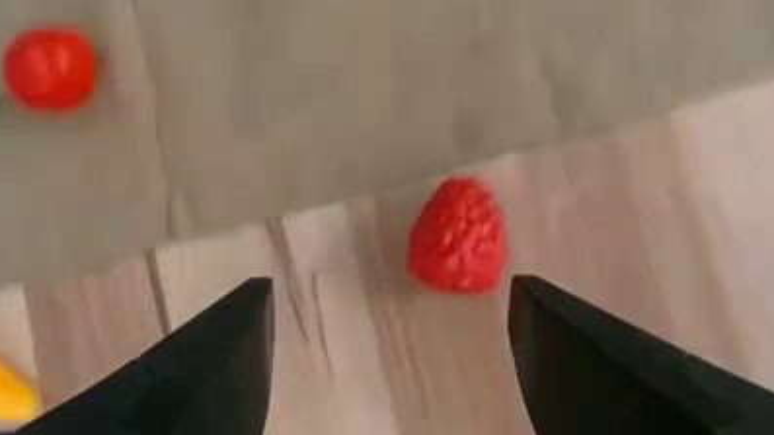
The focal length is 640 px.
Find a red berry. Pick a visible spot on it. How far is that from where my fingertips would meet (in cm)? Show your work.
Where the fingertips would meet: at (398, 303), depth ≈ 10.9 cm
Red berry: at (459, 252), depth ≈ 14.5 cm
Forward = object depth - fingertip depth = 14.5 - 10.9 = 3.6 cm
Right of the fingertips ≈ 1.7 cm
Down from the fingertips ≈ -0.5 cm
Straight-line distance = √(forward² + right² + down²) = √(3.6² + 1.7² + (-0.5)²) = 4.0 cm
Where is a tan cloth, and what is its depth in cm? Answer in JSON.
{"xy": [425, 4], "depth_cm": 16.9}
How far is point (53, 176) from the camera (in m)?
0.188
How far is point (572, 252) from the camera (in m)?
0.157
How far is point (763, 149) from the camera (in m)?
0.150
